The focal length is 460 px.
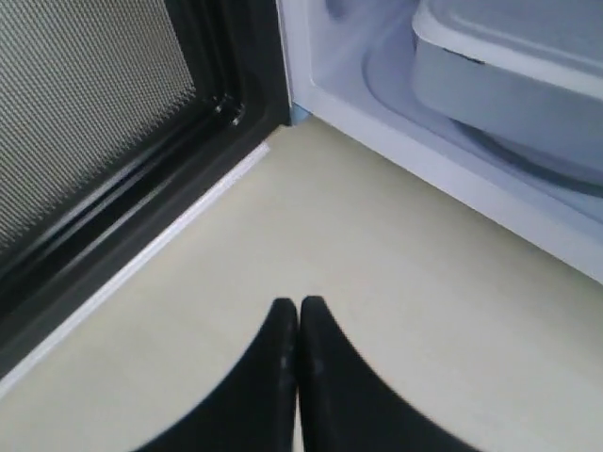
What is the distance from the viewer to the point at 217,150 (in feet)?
0.994

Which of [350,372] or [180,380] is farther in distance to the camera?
[180,380]

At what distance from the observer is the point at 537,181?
0.264 metres

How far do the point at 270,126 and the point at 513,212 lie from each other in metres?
0.169

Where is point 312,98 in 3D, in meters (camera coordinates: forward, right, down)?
(0.334, 0.009, -0.078)

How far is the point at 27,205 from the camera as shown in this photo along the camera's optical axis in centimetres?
23.3

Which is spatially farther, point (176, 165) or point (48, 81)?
point (176, 165)

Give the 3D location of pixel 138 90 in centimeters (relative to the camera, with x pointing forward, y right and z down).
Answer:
(24.7, -8.6, -6.1)

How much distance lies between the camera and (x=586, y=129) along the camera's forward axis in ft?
0.819

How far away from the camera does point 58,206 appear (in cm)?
24.8

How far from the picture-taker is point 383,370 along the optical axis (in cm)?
27.1

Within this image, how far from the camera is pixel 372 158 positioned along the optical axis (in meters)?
0.348

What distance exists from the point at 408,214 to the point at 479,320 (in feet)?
0.271

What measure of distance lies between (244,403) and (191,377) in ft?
0.741

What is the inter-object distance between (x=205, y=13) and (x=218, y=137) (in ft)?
0.251

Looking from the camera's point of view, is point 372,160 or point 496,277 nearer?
point 496,277

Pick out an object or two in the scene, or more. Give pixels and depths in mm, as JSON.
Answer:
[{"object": "door", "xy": [85, 113], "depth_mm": 231}, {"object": "white plastic container", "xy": [513, 66], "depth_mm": 231}]

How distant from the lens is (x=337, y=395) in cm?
7.4
